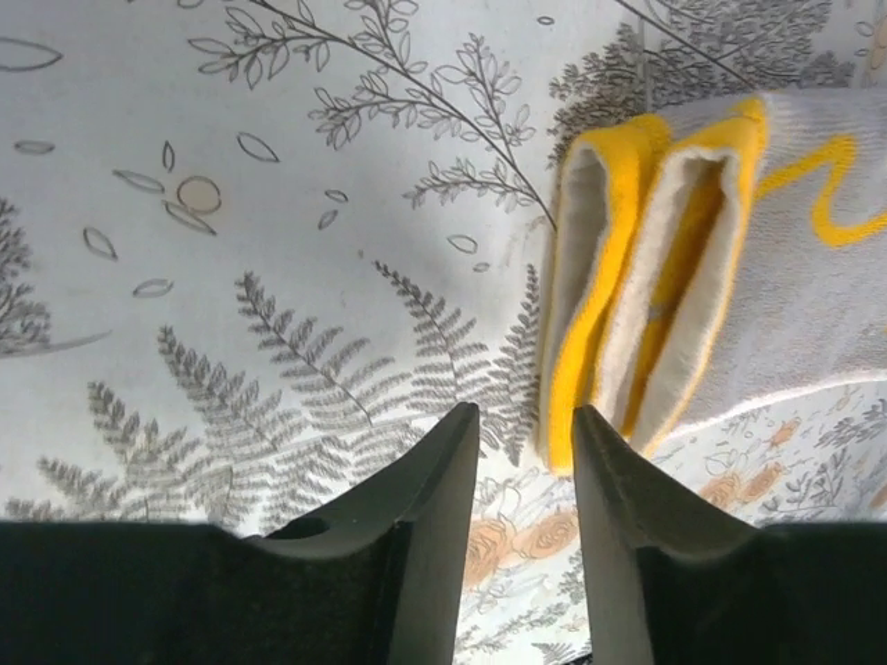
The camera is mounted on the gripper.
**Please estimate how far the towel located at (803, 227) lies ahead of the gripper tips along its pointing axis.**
approximately 64 millimeters

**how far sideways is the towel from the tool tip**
86 millimeters right

